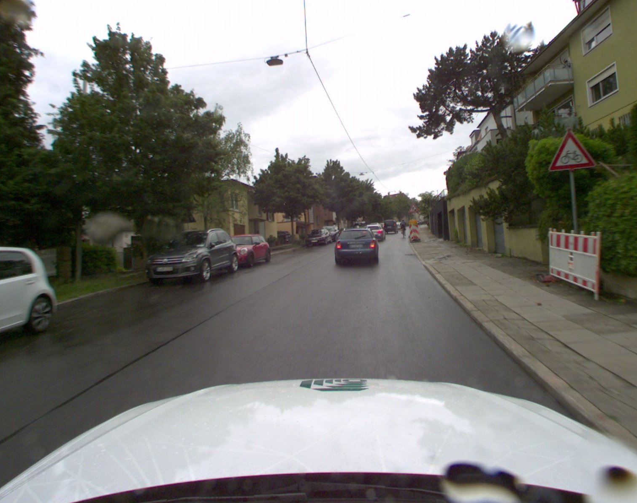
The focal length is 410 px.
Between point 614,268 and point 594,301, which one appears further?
point 614,268

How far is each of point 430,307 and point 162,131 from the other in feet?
38.7

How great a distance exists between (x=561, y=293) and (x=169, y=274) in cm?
1016

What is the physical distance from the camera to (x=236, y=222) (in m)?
30.1

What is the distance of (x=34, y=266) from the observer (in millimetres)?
6971

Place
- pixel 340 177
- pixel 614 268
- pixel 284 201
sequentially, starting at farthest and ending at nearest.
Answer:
1. pixel 340 177
2. pixel 284 201
3. pixel 614 268

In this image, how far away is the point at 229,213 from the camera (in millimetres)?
31985

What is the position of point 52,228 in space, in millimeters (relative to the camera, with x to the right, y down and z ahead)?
(-10281, -939, 16142)

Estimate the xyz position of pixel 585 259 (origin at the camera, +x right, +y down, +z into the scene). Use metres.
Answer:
(4.64, 0.13, 7.01)

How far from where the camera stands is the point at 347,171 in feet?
211

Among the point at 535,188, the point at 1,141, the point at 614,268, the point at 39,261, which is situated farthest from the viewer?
the point at 1,141

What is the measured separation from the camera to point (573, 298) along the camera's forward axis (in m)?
6.57

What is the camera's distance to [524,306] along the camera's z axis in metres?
6.52

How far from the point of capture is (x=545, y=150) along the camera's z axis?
8125 mm

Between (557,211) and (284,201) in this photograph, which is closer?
(557,211)

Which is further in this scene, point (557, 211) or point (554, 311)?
point (557, 211)

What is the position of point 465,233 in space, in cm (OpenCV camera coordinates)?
(915, -112, 2508)

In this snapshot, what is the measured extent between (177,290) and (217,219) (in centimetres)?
1919

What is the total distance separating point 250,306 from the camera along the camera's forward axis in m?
7.89

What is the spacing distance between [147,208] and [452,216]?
21255 millimetres

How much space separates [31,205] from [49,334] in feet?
24.5

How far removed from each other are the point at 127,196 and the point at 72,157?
11.7 feet

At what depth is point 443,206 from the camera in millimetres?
29513
